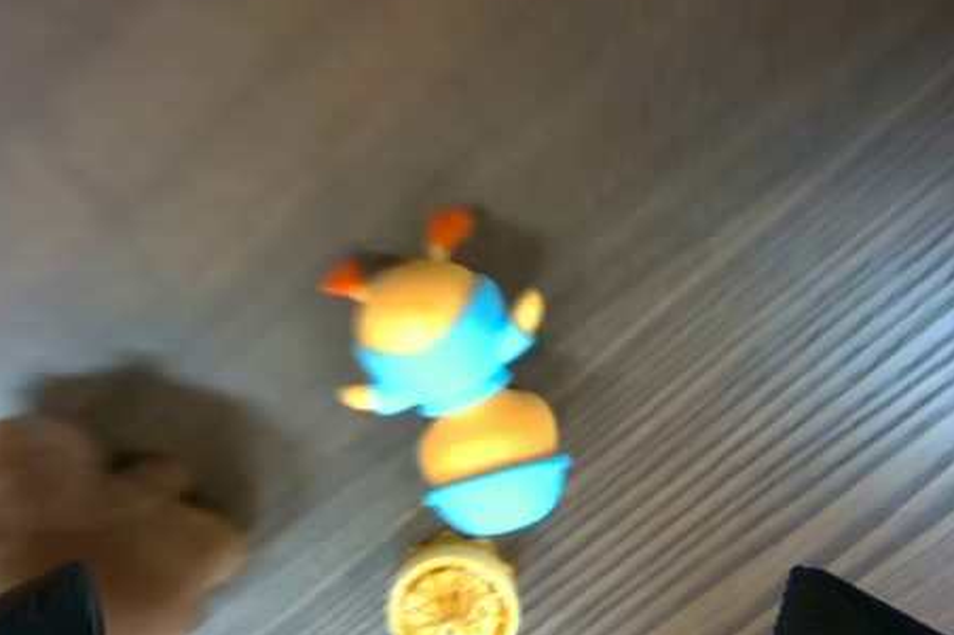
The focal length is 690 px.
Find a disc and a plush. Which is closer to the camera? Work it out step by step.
Disc: pixel (451, 614), depth ≈ 27.2 cm
Plush: pixel (92, 528), depth ≈ 23.4 cm
Depths: 23.4 < 27.2
Closer to the camera: plush
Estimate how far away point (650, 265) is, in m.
0.272
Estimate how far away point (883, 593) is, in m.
0.281
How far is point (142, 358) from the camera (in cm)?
29.2
